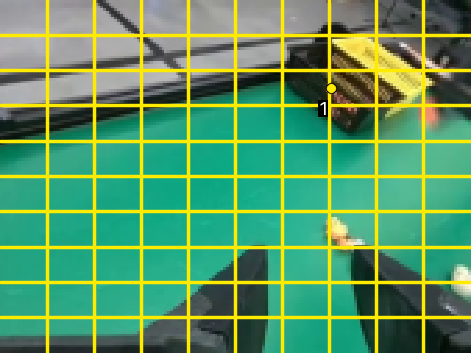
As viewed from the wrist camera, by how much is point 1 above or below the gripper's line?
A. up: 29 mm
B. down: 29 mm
A. up: 29 mm

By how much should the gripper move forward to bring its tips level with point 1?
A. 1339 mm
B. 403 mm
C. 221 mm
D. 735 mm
B. 403 mm

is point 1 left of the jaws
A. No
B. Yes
A. No

